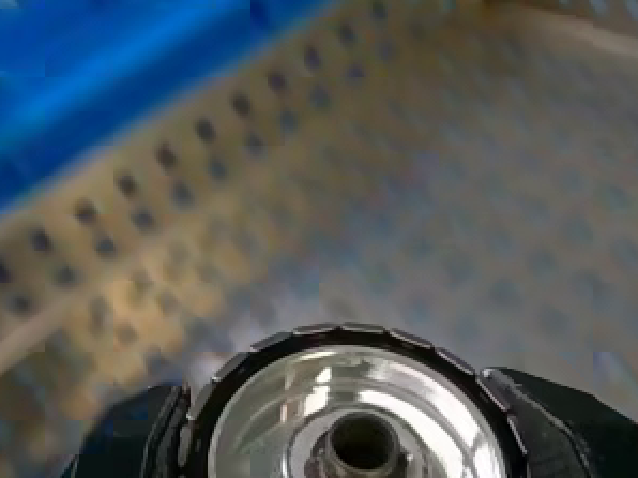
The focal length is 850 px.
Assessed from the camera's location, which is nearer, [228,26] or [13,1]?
[228,26]

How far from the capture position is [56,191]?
234 millimetres

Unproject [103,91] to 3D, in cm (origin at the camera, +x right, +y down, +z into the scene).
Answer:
(-6.0, -4.1, 23.5)

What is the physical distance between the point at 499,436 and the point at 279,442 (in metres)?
0.022

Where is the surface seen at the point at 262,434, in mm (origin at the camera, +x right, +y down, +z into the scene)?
(-6, 20, 85)

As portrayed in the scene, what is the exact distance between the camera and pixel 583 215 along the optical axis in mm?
234

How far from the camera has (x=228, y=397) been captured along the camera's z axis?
86mm

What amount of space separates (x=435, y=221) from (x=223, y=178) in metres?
0.071

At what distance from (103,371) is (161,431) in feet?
0.498

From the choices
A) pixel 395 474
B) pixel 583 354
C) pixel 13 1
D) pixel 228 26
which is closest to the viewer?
pixel 395 474

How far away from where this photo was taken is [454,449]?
3.35 inches

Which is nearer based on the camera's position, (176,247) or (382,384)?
(382,384)

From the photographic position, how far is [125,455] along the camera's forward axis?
77 mm

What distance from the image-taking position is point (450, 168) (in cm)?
25.7

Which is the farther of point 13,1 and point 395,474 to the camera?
point 13,1

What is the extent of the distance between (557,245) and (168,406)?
6.39 inches

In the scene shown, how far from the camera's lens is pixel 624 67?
0.273 meters

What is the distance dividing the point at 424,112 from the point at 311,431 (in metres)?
0.205

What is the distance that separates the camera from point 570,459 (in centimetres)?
7.6

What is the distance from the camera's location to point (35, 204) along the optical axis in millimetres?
232

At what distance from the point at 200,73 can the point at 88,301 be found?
0.075 m

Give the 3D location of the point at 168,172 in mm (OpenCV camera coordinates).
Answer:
(-46, -20, 259)

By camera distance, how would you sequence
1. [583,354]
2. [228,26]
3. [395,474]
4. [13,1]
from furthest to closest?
[13,1] > [228,26] > [583,354] > [395,474]
